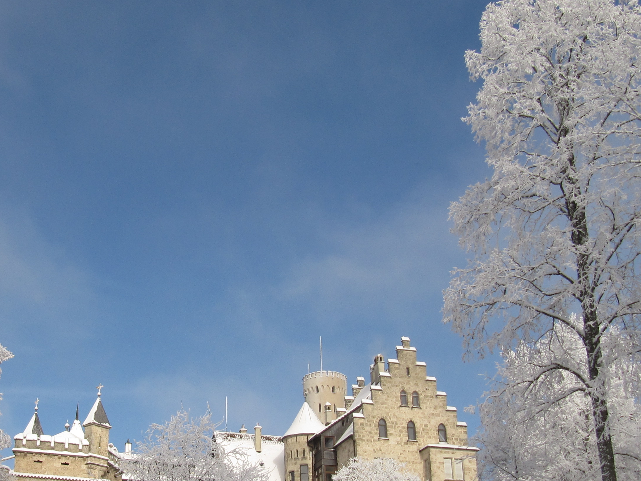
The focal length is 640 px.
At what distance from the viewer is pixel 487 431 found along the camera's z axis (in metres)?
25.3

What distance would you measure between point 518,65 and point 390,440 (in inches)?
1402

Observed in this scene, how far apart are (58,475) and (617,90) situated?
39.1m

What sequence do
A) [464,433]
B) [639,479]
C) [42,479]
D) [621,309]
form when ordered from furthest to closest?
[464,433], [42,479], [639,479], [621,309]

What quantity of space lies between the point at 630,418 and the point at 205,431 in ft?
53.6

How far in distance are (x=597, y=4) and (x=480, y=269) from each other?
626cm

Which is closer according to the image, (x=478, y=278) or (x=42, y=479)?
(x=478, y=278)

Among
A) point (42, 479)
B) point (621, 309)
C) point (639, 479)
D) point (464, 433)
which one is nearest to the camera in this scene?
point (621, 309)

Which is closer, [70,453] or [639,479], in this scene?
[639,479]

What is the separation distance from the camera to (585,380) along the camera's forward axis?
45.6 feet

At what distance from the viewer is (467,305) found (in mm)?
14733

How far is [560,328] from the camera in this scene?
16512 millimetres

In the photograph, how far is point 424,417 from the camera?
47.9 m

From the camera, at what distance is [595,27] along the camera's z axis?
15.7 m

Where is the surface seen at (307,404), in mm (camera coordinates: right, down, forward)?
(-1259, 15503, 59090)

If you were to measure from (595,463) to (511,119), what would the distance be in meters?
12.9

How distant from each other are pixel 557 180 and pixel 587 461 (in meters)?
12.2

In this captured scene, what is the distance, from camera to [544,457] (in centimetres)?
2377

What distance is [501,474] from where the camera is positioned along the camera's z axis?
2489 cm

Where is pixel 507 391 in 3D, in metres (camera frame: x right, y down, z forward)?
(4.49, 3.71, 15.90)

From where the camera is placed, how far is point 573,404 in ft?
85.2

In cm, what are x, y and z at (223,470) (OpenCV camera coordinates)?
(-349, 829, 2191)
